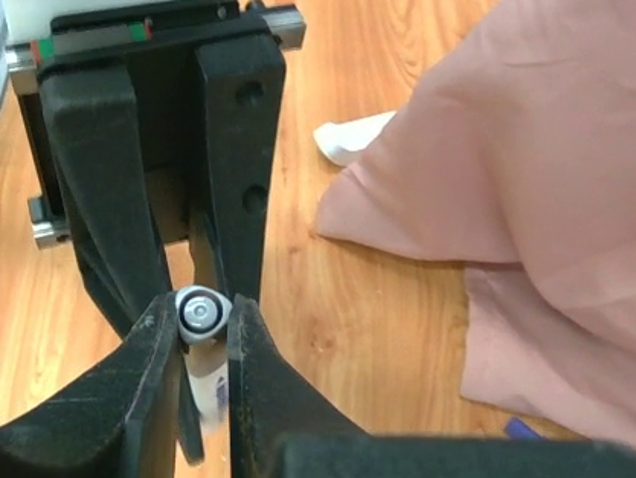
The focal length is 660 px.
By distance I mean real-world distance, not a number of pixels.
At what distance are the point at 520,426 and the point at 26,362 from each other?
1.076ft

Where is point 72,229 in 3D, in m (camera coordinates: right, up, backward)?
(-0.071, 0.003, -0.183)

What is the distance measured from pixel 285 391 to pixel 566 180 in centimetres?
28.7

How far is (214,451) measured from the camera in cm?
41.3

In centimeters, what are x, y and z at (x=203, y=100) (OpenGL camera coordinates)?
(-2.8, 3.4, -15.6)

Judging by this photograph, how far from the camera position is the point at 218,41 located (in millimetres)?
158

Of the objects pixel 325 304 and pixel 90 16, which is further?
pixel 325 304

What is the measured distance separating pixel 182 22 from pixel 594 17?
0.610 feet

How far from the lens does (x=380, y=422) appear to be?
43.2 centimetres

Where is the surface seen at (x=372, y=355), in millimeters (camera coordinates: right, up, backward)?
(36, -79, -456)

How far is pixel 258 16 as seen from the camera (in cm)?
16.7

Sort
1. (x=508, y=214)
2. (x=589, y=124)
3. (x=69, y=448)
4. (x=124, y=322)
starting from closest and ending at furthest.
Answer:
(x=69, y=448), (x=124, y=322), (x=589, y=124), (x=508, y=214)

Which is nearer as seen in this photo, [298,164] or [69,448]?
[69,448]

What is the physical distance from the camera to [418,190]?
406 millimetres

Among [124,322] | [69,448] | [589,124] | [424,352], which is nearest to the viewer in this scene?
[69,448]

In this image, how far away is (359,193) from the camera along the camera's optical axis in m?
0.460

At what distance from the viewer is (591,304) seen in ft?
1.373

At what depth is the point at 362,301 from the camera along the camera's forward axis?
0.476 meters

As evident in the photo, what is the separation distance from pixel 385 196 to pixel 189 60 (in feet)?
0.940

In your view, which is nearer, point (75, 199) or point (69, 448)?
point (69, 448)

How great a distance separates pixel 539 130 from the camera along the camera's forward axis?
323 millimetres

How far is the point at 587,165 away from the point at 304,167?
9.73 inches

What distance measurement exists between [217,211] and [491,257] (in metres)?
0.314
